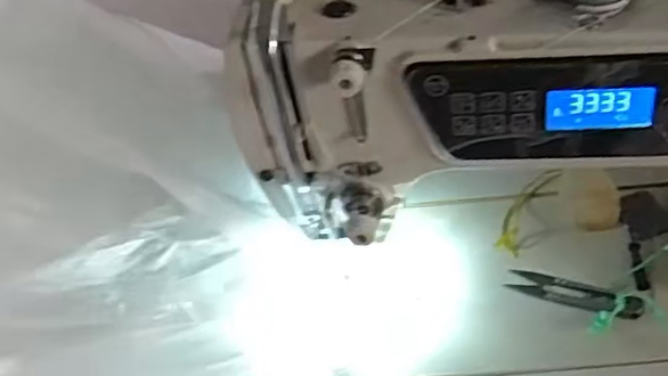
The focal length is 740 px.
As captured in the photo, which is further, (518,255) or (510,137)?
(518,255)

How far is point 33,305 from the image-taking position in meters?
0.41

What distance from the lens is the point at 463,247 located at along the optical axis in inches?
21.48

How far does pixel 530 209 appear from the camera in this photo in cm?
56.5

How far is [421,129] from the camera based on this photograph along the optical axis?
1.310ft

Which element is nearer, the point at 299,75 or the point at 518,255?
the point at 299,75

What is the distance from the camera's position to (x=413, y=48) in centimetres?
37.6

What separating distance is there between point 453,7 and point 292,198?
15.2cm

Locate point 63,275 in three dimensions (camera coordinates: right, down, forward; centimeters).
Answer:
(-14.1, 4.8, 43.3)

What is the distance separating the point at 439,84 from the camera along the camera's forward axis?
1.242 ft

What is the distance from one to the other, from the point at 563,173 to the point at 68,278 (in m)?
0.35

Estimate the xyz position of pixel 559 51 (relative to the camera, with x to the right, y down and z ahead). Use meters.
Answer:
(0.112, -0.068, 0.358)

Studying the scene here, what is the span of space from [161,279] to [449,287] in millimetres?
192

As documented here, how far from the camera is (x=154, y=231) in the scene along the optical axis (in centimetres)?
48.8

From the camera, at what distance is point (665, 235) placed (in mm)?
518

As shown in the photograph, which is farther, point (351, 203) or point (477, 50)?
point (351, 203)

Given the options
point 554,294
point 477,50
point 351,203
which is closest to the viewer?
point 477,50

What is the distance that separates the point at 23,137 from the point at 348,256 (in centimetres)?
21.6

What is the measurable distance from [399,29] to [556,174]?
243mm

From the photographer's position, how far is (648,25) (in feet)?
1.17

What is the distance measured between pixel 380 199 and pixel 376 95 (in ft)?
0.23

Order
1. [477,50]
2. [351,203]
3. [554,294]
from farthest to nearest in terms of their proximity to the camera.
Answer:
1. [554,294]
2. [351,203]
3. [477,50]

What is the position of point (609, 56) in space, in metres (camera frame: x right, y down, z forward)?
(0.137, -0.066, 0.355)
